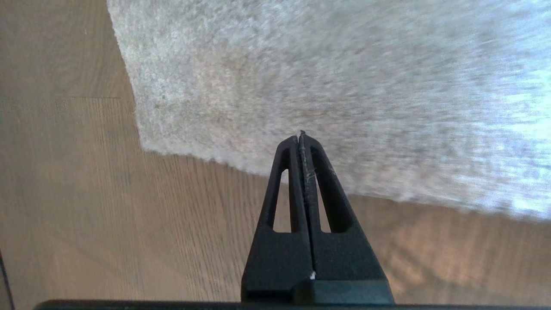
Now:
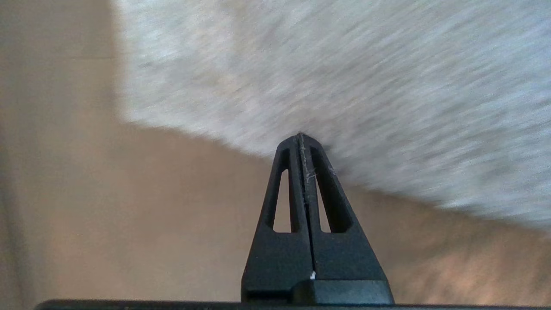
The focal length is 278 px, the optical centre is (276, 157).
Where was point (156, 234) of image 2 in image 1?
[169, 245]
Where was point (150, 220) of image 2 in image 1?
[162, 234]
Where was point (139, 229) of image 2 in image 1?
[151, 243]
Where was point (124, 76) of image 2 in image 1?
[134, 115]
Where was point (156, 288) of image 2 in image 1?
[170, 292]
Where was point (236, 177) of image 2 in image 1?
[241, 192]
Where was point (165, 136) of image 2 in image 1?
[175, 163]
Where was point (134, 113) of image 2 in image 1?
[144, 145]
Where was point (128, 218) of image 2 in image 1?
[140, 234]
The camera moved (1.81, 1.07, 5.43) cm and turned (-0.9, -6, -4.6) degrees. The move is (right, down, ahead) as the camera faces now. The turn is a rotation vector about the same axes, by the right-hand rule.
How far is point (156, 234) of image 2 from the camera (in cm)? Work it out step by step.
In image 1: (169, 245)
Lens distortion: small
Without the rotation = (169, 245) rotated by (0.9, 6, 4.6) degrees = (195, 230)
Disparity in x = 195 - 156 = 39 px
Pixels from centre = 195 - 276 = -81 px
Depth = (focal length × move right - pixels from centre × move ahead) / disparity = (278 × 1.81 - (-81) × 5.43) / 39 = (503.18 - (-439.83)) / 39 = 943.01 / 39 = 24.2 cm
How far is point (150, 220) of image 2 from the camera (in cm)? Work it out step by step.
In image 1: (162, 234)
Lens distortion: small
Without the rotation = (162, 234) rotated by (0.9, 6, 4.6) degrees = (190, 219)
Disparity in x = 190 - 150 = 40 px
Pixels from centre = 190 - 276 = -86 px
Depth = (focal length × move right - pixels from centre × move ahead) / disparity = (278 × 1.81 - (-86) × 5.43) / 40 = (503.18 - (-466.98)) / 40 = 970.16 / 40 = 24.3 cm
